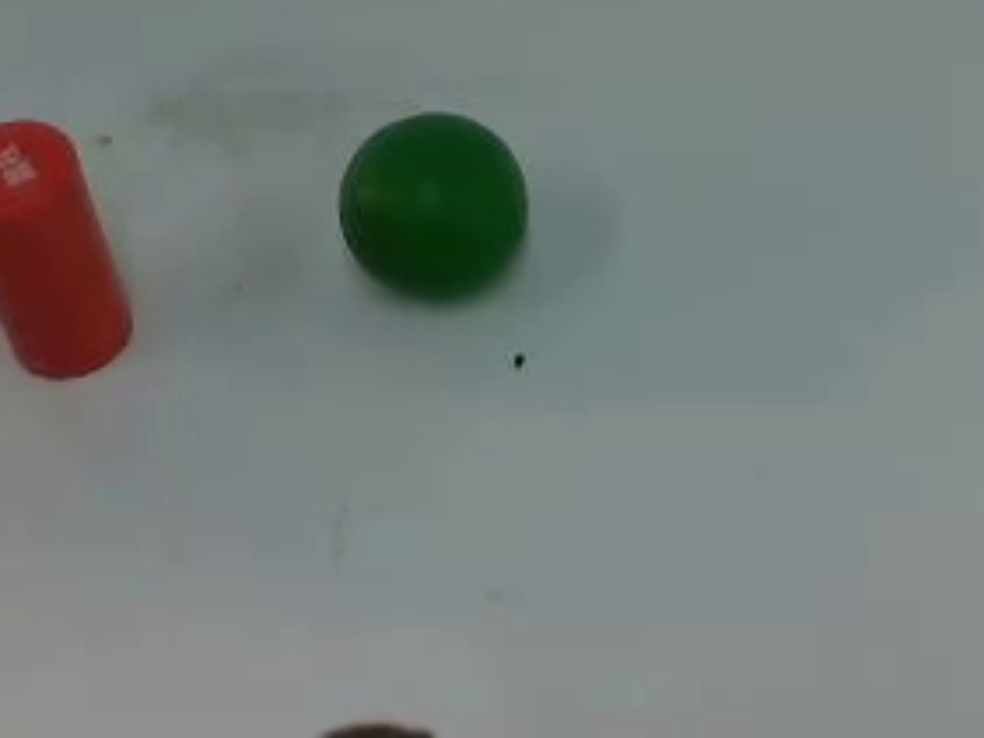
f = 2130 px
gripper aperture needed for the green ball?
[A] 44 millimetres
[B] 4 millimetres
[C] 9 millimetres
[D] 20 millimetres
[A] 44 millimetres
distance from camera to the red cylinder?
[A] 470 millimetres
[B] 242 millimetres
[A] 470 millimetres
